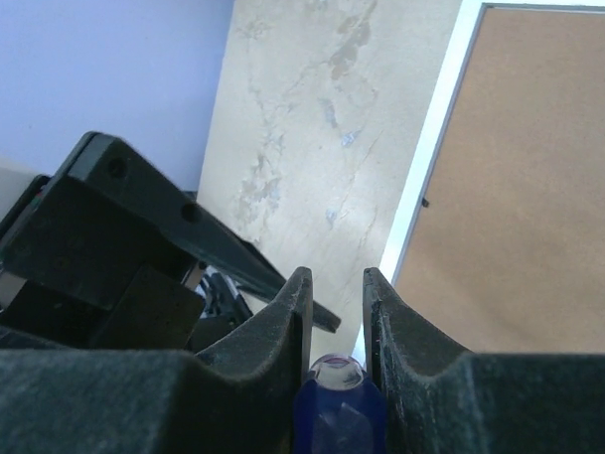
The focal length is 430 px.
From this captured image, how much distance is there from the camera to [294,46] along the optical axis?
438 millimetres

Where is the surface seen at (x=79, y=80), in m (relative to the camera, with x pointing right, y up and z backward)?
(-0.285, 0.188, -0.583)

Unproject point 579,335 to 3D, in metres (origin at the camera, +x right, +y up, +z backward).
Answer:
(0.129, -0.050, -0.187)

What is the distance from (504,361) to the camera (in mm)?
32

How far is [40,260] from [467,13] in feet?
0.810

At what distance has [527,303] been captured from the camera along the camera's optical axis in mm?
210

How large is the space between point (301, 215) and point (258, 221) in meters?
0.094

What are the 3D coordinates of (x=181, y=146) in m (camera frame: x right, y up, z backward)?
(-0.184, 0.123, -0.683)

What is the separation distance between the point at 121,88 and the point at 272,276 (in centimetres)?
51.9

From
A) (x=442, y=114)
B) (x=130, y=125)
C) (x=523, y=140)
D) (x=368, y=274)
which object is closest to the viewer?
(x=368, y=274)

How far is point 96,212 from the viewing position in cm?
17.6

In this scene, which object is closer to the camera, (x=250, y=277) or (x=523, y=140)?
(x=250, y=277)

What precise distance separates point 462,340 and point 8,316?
218 millimetres

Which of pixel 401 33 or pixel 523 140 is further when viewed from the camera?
pixel 401 33

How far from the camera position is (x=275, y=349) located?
0.079 metres

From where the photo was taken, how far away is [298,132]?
0.429 metres

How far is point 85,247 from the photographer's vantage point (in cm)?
17.5

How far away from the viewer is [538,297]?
20.5 cm

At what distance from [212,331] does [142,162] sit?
1.177 ft

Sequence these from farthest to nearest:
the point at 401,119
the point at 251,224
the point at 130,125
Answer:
1. the point at 130,125
2. the point at 251,224
3. the point at 401,119

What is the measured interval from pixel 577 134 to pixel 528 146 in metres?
0.025

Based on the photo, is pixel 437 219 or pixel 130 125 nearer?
pixel 437 219

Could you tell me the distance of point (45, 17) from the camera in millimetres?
533
